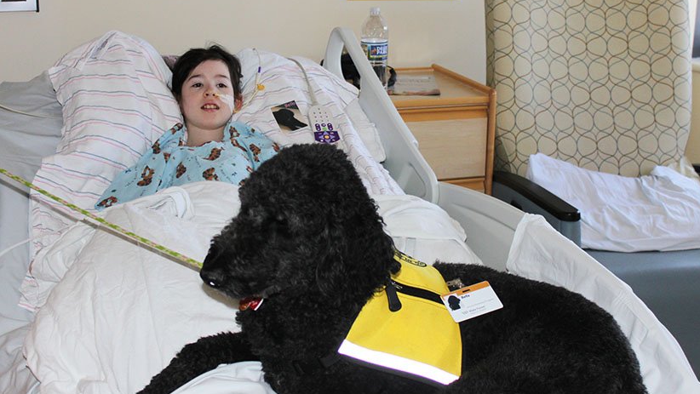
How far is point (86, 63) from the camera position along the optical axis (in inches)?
93.7

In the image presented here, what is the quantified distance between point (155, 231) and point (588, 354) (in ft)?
3.17

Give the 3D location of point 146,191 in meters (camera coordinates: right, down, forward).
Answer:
(-0.56, -0.01, 2.07)

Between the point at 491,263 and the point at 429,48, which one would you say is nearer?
the point at 491,263

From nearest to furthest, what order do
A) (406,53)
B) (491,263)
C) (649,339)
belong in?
(649,339), (491,263), (406,53)

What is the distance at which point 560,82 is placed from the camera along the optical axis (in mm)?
2953

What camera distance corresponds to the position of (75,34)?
2738 mm

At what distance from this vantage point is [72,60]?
2.40m

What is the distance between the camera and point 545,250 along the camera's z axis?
178cm

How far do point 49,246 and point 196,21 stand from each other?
132 centimetres

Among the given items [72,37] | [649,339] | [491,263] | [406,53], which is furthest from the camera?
[406,53]

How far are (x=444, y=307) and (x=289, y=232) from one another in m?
0.32

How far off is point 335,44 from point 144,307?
1.43 m

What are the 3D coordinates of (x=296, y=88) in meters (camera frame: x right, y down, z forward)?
(-0.18, -0.37, 2.57)

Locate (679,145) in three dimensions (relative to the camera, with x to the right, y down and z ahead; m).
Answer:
(1.29, -0.20, 2.98)

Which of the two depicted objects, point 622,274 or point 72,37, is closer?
point 622,274

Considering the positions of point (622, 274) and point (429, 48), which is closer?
point (622, 274)

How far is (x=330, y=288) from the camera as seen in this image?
4.01 feet

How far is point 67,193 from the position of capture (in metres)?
2.07

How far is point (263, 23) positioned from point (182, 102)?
29.1 inches

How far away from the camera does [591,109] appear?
9.77ft

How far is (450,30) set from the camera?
3.25 meters

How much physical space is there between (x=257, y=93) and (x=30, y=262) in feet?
3.14
